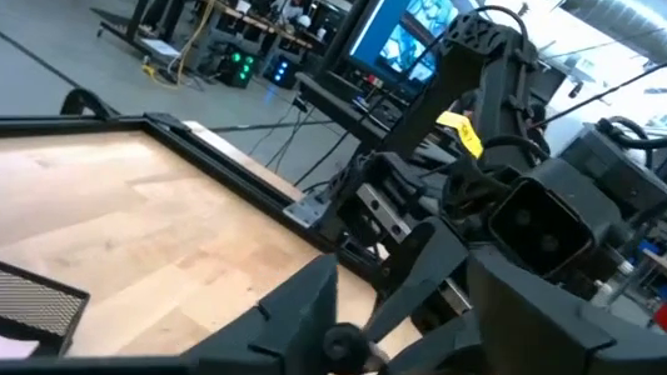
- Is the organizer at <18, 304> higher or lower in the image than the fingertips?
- Lower
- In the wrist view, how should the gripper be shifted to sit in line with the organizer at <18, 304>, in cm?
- Left: 25.3 centimeters, down: 11.4 centimeters
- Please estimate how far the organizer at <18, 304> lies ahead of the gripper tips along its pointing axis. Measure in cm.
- Approx. 14.1 centimeters
